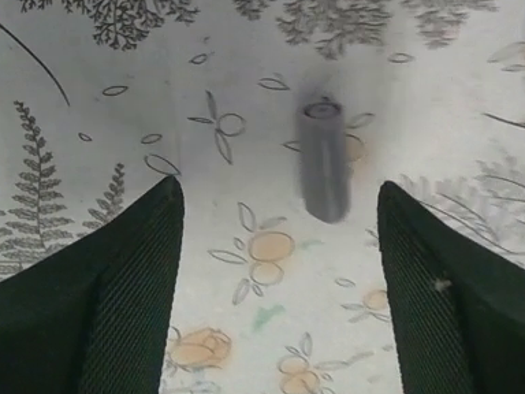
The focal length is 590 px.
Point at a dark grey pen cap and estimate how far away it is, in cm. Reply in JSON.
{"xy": [323, 114], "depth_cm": 15.2}
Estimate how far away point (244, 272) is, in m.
0.17
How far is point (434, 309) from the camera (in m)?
0.10
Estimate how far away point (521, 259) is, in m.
0.19
